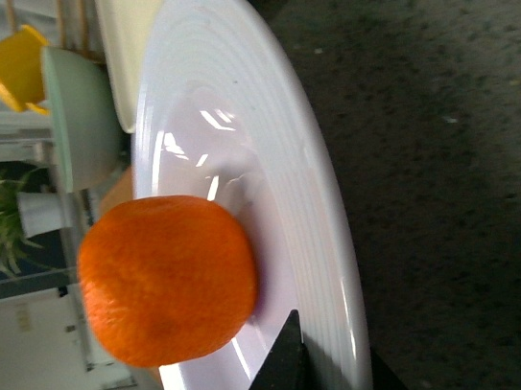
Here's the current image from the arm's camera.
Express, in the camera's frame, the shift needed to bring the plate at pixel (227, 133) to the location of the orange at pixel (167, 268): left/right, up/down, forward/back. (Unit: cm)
left 1.9 / down 5.1 / back 1.6
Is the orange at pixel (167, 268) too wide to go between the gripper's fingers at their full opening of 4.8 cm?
Yes
